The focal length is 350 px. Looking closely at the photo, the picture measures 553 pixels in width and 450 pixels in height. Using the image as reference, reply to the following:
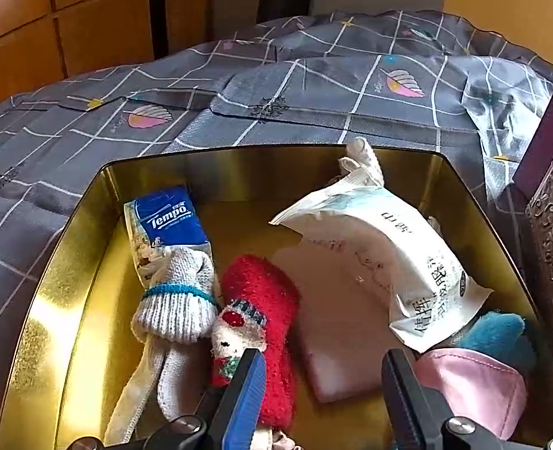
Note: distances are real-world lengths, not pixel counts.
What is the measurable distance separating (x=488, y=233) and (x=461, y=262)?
1.52 inches

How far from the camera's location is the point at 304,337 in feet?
0.567

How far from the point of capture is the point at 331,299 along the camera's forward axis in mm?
189

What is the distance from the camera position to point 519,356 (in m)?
0.136

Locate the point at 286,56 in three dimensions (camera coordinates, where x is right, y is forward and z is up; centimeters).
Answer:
(1.0, 55.9, 29.0)

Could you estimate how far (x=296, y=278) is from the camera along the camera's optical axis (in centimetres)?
20.2

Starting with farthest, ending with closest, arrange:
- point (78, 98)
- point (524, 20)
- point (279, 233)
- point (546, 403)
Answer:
1. point (524, 20)
2. point (78, 98)
3. point (279, 233)
4. point (546, 403)

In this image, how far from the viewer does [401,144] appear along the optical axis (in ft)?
1.195

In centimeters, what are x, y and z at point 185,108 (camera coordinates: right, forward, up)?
(-12.4, 44.3, 15.5)

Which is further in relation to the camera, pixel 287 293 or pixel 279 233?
pixel 279 233

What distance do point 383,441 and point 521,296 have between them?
112 millimetres

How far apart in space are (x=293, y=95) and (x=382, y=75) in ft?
0.490

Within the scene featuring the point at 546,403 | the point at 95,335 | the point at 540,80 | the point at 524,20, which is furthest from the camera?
the point at 524,20

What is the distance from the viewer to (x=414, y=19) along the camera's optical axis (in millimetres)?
712

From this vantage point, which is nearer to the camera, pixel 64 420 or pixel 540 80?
pixel 64 420

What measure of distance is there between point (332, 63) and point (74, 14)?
0.733 m

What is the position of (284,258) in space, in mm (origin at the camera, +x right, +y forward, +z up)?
(5, 217, -21)

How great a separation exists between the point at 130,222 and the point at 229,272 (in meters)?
0.110

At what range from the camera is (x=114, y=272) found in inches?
9.72

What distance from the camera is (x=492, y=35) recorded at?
72.6 centimetres

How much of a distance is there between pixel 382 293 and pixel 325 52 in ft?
1.761

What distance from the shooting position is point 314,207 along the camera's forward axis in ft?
0.662

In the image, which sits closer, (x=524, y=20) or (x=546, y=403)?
(x=546, y=403)
